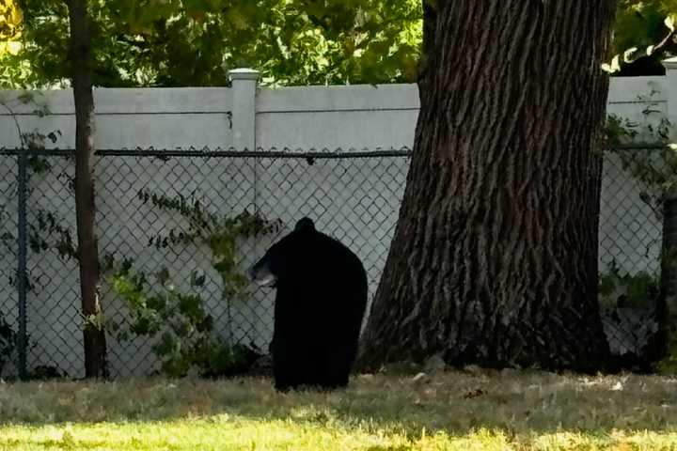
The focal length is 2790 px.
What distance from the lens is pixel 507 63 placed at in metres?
16.5

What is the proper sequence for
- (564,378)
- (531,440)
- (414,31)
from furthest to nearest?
(414,31)
(564,378)
(531,440)

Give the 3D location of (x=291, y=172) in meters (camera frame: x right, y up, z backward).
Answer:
(-0.33, 0.36, -19.14)

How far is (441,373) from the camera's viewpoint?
15.9 metres

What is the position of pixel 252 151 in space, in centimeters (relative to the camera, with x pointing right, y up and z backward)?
(-58, 50, -1883)

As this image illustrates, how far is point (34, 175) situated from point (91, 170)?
0.85 metres

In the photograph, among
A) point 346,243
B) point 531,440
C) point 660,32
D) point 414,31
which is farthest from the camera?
point 414,31

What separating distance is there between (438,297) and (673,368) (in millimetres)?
1616

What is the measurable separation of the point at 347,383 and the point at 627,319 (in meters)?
4.66

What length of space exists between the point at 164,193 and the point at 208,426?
8050mm

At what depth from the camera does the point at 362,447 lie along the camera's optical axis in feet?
33.7

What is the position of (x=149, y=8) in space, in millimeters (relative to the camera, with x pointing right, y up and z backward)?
(-1297, 1483, -19078)

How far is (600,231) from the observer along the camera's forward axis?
18797 mm

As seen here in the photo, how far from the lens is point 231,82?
1933cm

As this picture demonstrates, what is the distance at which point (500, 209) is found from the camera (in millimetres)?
16453

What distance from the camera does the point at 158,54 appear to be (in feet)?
88.7

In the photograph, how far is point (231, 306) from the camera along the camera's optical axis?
62.9 feet

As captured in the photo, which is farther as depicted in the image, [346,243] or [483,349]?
[346,243]

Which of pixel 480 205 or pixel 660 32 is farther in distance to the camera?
pixel 660 32

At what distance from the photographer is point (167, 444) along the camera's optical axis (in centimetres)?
1037

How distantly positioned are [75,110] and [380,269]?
2.36 m

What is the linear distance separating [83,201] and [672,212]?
3.88 metres
